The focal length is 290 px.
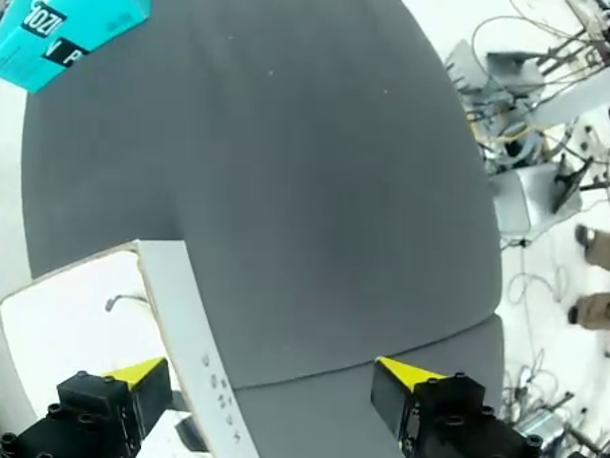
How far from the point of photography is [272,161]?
0.313 meters

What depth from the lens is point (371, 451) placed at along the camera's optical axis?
298 millimetres

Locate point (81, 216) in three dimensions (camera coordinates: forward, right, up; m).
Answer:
(0.306, -0.308, 0.026)

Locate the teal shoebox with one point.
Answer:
(86, 2)

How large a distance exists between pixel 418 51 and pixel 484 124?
2.925 feet

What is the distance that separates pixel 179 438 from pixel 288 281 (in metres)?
0.207

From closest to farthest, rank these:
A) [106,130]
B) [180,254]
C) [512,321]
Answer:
[180,254] → [106,130] → [512,321]

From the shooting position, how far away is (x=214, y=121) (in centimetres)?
31.5

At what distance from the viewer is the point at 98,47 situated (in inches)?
12.58

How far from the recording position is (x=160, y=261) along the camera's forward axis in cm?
23.8

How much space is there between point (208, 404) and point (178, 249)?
169 millimetres

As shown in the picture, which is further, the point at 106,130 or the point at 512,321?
the point at 512,321

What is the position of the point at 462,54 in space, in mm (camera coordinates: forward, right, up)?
(832, 635, 696)

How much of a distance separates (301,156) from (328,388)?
0.901 ft

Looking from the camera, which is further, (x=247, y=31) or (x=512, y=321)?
(x=512, y=321)

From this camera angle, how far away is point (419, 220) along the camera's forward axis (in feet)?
1.029

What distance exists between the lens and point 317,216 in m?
0.311

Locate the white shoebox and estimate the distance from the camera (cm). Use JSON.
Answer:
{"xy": [207, 372], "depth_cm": 25.4}

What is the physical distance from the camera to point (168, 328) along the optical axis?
8.40 inches
